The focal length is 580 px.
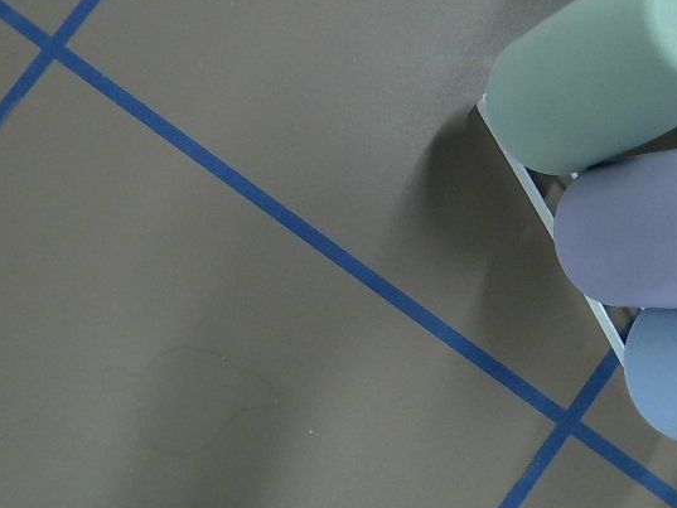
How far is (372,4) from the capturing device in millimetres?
371

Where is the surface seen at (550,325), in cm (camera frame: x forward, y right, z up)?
(36.1, 13.0, -4.4)

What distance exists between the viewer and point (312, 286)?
359 millimetres

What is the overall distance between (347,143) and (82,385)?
221 mm

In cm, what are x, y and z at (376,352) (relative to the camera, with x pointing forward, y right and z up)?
(35.7, 2.3, -6.0)

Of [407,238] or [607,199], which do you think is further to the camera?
[407,238]

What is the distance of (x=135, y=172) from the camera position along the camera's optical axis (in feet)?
1.182

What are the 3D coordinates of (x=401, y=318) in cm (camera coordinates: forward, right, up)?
(35.9, 3.9, -4.0)

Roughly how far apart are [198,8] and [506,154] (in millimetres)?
216

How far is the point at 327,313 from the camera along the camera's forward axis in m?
0.358

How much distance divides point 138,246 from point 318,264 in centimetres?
11.2

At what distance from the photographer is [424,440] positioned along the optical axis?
0.355 meters

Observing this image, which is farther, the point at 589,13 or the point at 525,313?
the point at 525,313

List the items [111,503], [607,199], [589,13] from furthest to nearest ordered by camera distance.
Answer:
[111,503], [607,199], [589,13]

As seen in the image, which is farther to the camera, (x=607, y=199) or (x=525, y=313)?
(x=525, y=313)

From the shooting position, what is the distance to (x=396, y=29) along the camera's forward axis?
0.371 meters

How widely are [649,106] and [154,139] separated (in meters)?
0.272

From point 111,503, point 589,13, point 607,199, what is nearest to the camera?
point 589,13

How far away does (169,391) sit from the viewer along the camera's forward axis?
35.2 cm

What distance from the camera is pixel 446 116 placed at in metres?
0.368

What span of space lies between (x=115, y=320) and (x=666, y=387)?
0.987ft

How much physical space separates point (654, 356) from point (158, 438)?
276 mm

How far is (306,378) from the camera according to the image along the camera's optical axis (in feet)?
1.165
